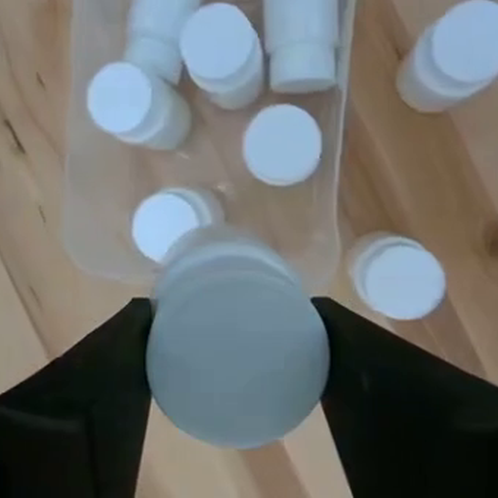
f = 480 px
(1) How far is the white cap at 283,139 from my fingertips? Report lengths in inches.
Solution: ~5.3 in
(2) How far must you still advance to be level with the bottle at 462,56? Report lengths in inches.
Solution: ~5.0 in
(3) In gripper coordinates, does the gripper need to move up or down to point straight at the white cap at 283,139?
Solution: Up
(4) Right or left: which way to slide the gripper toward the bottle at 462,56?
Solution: Right
